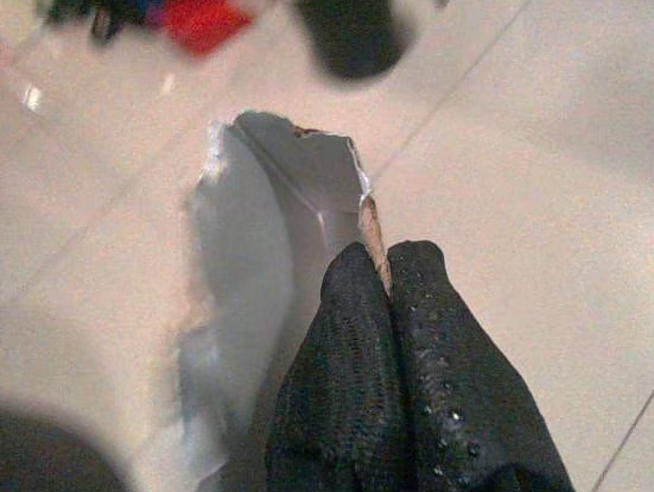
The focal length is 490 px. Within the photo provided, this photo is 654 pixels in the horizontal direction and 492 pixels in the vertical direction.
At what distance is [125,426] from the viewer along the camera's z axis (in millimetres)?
839

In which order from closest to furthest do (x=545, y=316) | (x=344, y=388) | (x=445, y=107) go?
(x=344, y=388), (x=545, y=316), (x=445, y=107)

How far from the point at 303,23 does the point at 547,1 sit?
0.520 metres

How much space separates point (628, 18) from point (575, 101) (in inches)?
8.88

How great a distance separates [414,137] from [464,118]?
101 millimetres

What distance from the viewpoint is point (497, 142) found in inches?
33.76

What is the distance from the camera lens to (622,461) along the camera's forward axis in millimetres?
574

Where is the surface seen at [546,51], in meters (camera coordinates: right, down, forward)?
(0.432, -0.382, 0.916)

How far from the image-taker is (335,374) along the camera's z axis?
0.061m

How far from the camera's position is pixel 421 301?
0.227 ft

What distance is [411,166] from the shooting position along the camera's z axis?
89.7 centimetres

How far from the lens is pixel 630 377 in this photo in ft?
2.011

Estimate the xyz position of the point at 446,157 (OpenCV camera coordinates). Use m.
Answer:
(0.222, -0.163, 0.880)

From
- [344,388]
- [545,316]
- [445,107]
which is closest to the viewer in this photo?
[344,388]

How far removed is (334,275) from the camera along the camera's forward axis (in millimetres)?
79

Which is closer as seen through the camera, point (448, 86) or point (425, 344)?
point (425, 344)

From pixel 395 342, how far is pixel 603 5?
1.126 metres

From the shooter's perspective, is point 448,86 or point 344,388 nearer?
point 344,388

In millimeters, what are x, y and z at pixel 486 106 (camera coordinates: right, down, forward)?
(305, -267, 903)

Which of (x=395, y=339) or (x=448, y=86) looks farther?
(x=448, y=86)

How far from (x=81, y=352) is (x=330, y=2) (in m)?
0.831

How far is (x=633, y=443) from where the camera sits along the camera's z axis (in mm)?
580
